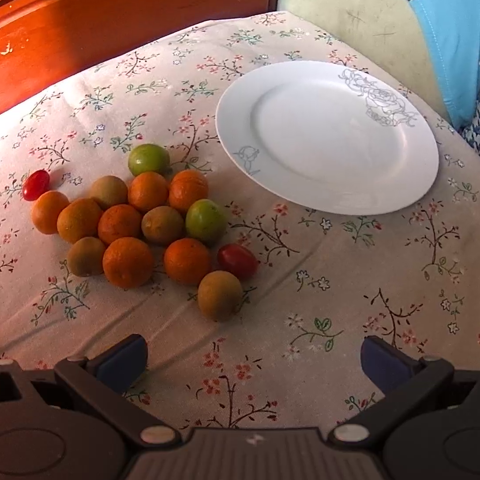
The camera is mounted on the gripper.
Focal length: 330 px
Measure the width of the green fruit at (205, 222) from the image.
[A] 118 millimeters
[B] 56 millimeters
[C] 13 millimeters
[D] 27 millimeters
[D] 27 millimeters
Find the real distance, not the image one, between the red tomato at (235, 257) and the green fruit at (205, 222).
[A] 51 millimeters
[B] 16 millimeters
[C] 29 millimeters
[C] 29 millimeters
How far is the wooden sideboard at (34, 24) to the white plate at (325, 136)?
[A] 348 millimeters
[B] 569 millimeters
[A] 348 millimeters
